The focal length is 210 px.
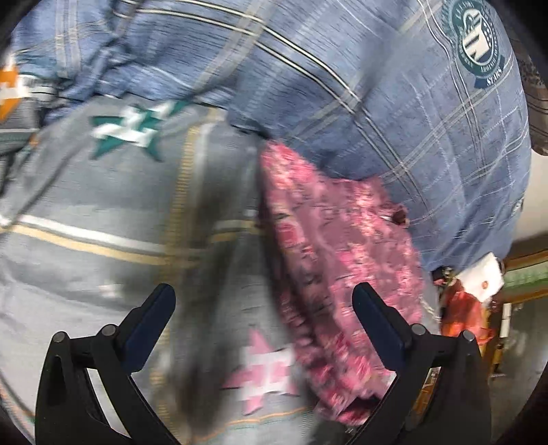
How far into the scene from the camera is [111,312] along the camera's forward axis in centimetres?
11.3

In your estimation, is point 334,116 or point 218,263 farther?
point 334,116

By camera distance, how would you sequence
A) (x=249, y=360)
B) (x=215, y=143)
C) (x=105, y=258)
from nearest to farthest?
(x=105, y=258) < (x=249, y=360) < (x=215, y=143)

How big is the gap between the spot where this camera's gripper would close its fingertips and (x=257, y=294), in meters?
0.04

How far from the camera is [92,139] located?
0.411 ft

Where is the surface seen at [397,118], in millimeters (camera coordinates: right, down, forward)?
(159, -129, 194)

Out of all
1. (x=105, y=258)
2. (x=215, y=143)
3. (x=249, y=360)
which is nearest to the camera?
(x=105, y=258)

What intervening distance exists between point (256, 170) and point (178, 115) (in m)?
0.10

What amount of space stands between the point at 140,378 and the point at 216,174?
0.19m

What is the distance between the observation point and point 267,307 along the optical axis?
0.17m

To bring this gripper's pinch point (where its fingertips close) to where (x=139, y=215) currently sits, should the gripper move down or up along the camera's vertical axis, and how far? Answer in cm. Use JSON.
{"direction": "up", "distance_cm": 4.2}

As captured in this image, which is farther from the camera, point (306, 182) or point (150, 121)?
point (306, 182)

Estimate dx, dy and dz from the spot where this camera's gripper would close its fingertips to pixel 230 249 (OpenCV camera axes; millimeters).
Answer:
(-28, -15, 39)

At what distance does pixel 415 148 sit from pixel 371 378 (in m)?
0.29

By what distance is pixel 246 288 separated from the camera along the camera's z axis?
0.17 meters

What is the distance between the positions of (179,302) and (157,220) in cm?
6.5

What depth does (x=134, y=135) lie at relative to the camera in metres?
0.15

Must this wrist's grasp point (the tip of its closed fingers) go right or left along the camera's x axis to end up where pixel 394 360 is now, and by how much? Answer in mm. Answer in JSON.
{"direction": "right", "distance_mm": 51}

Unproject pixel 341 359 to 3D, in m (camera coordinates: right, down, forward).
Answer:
(0.063, 0.112, 0.142)

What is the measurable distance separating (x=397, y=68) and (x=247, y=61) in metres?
0.16

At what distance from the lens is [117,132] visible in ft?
0.46

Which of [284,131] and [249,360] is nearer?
[249,360]

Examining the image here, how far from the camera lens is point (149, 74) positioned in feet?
0.48

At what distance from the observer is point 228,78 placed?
16.5 cm

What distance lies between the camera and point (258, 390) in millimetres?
148

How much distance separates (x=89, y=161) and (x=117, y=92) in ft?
0.25

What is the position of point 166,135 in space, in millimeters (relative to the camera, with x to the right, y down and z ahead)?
(-90, -82, 165)
